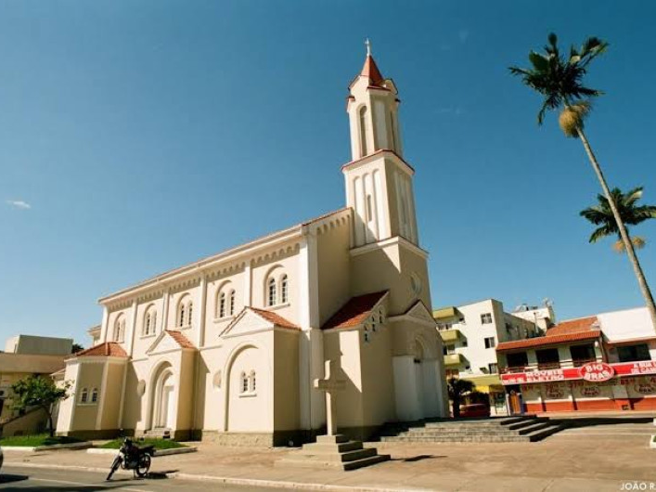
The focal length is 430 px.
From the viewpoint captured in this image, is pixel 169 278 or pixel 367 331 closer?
pixel 367 331

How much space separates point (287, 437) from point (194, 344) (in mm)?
9763

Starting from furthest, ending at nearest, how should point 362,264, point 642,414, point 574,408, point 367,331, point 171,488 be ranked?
point 574,408
point 642,414
point 362,264
point 367,331
point 171,488

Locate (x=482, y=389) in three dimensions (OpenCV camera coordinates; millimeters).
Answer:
(16557, 15435, 46690)

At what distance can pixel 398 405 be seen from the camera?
69.3ft

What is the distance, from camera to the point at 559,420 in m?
21.9

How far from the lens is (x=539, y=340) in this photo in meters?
41.9

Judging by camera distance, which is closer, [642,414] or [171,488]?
[171,488]

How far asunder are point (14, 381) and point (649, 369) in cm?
5680

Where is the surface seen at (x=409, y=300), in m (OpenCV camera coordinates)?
(4.31, 2.87, 22.89)

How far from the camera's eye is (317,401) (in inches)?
805

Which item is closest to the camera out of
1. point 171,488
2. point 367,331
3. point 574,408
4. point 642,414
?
point 171,488

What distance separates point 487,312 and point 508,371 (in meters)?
8.81

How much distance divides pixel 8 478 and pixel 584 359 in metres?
42.2

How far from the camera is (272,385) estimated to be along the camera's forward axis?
19536 mm

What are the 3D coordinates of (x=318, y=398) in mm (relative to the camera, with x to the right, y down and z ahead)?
(-444, 7251, 20525)

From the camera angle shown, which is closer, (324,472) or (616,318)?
(324,472)

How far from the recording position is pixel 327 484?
1030 centimetres

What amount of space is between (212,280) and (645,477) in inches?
898

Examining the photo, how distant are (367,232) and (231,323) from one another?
901 cm

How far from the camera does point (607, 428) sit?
18.9m

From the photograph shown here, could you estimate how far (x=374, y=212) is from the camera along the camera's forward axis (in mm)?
24762

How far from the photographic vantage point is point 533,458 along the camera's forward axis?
12.6 meters
